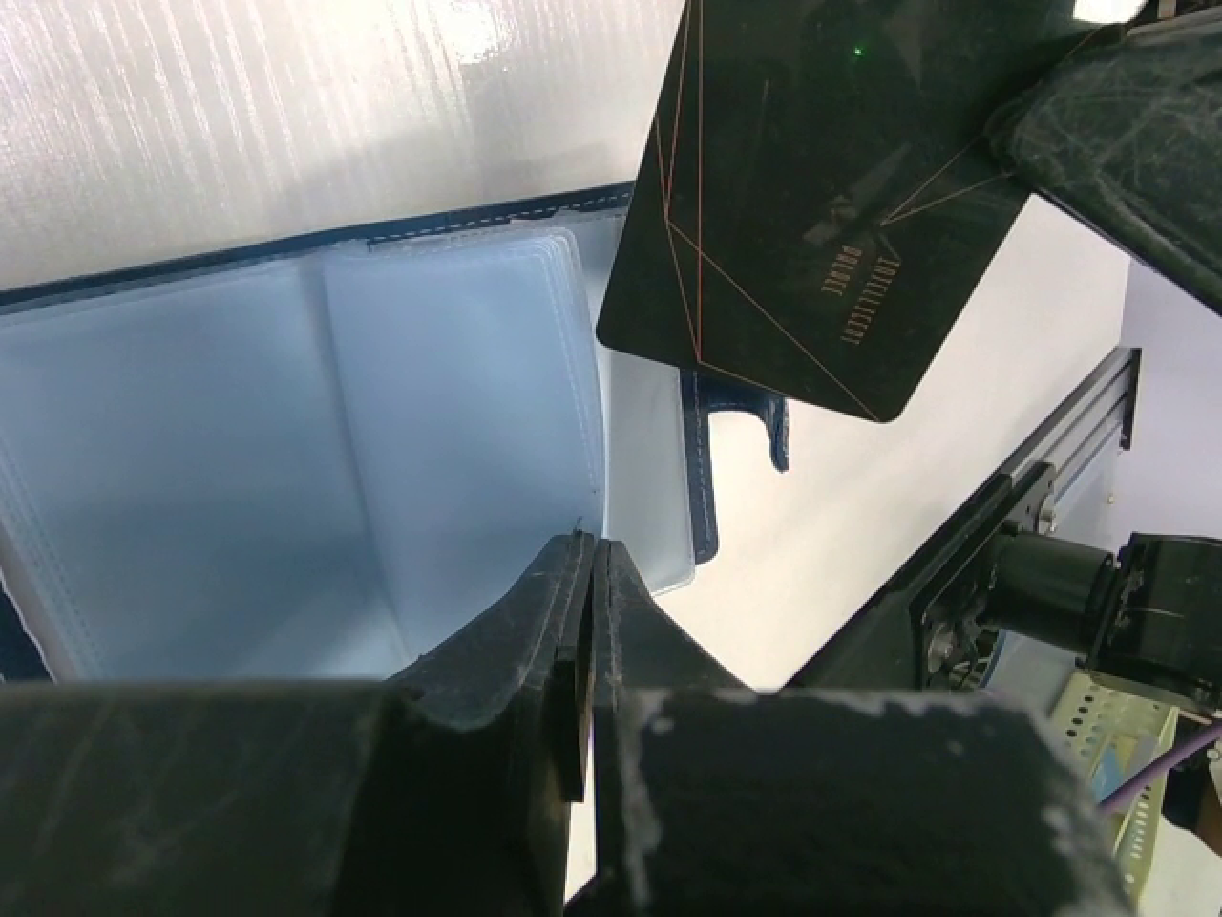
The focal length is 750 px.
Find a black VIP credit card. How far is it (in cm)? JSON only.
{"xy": [825, 209], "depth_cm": 10.5}
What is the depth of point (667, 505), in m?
0.200
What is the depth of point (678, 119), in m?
0.104
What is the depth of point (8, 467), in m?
0.117
